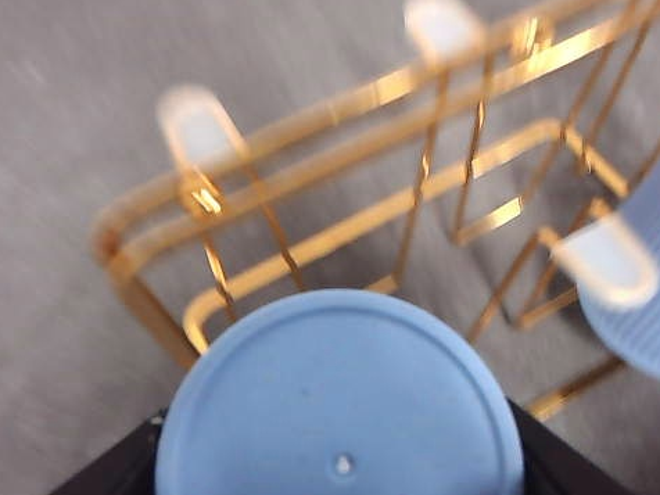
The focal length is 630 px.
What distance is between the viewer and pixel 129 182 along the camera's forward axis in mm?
353

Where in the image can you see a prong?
(203, 126)

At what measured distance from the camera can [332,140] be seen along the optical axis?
0.361 meters

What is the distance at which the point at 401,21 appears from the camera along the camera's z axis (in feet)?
1.318

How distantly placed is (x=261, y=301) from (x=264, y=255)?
2.6 centimetres

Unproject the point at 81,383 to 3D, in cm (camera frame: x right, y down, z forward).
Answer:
(-12.0, 6.6, 30.3)

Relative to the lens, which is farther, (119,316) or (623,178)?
(623,178)

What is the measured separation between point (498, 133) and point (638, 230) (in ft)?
0.475

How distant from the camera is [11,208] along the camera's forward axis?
1.143 feet

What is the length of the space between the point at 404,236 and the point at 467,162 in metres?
0.064

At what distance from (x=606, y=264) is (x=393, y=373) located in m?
0.085

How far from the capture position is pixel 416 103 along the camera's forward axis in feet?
1.218

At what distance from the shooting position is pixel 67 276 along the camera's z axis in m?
0.329

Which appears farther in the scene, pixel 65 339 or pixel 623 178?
pixel 623 178

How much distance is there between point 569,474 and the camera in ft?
0.296

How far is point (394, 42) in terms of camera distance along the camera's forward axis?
1.292 feet

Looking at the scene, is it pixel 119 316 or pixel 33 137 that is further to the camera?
pixel 33 137

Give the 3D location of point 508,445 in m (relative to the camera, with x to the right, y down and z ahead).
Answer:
(0.028, 0.031, 0.098)
